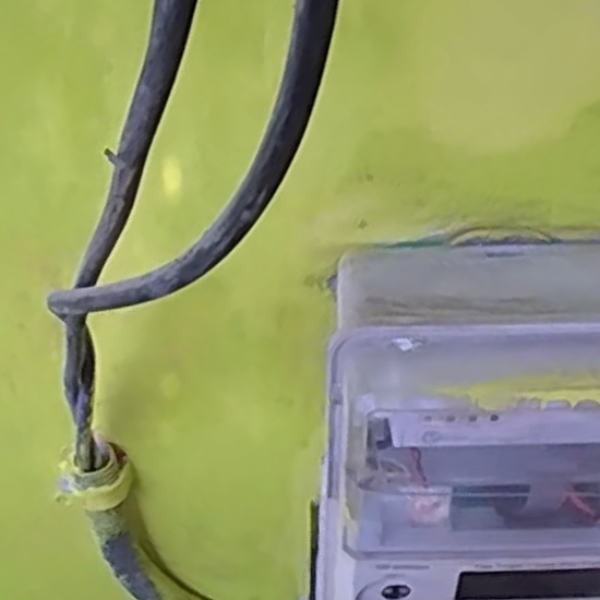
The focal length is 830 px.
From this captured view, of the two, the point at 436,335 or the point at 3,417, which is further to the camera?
the point at 3,417

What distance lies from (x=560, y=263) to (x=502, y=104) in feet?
0.207

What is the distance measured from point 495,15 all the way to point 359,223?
0.088 metres

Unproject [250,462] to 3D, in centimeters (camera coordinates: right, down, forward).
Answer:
(-2.4, 8.0, 40.3)

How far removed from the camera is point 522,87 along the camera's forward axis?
28.6cm

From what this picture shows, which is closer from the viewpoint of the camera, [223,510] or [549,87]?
[549,87]

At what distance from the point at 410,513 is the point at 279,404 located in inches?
3.74

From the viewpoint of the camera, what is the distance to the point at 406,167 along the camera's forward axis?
30.6 centimetres

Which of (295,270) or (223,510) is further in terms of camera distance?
(223,510)

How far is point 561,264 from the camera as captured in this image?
1.008 feet

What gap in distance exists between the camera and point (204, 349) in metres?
0.355

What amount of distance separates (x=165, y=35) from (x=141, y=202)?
0.181 m

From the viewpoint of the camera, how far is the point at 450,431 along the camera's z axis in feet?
0.849

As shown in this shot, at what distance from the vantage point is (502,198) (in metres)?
0.313

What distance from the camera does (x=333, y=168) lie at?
303 millimetres

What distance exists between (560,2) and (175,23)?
0.179 meters

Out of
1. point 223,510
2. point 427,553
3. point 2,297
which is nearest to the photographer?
point 427,553

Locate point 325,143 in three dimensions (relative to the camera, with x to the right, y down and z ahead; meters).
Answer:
(0.009, -0.055, 0.296)

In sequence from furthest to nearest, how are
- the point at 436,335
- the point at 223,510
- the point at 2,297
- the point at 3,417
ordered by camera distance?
the point at 223,510
the point at 3,417
the point at 2,297
the point at 436,335

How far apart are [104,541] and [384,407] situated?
21.8cm

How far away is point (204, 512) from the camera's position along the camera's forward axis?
42.8 centimetres

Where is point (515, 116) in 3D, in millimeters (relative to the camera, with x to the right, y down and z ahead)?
(75, -64, 292)

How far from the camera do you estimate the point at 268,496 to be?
0.417 meters
